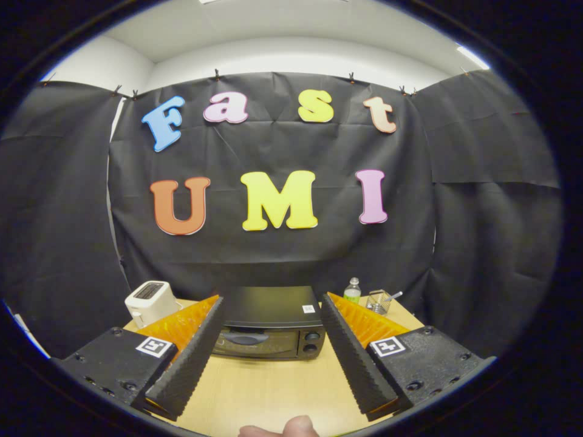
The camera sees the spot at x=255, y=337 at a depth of 369 mm.
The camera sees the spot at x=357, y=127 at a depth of 924 mm.
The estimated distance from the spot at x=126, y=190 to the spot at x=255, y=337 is 986 mm.
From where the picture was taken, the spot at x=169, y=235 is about 802 mm away.
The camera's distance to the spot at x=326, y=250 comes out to 878 mm.
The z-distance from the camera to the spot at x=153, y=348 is 50 mm.
